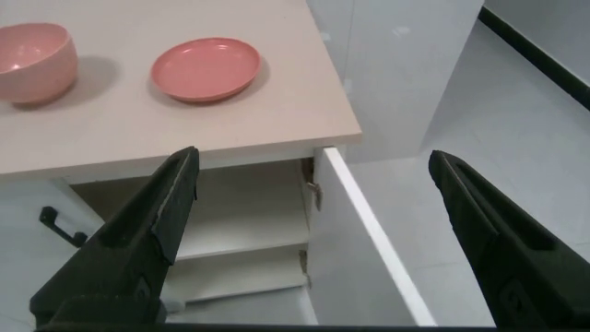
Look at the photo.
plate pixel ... 205,68
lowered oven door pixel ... No lowered oven door in this image
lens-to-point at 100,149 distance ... 39.7 centimeters
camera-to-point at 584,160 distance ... 134.1 centimeters
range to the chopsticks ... Not in the image
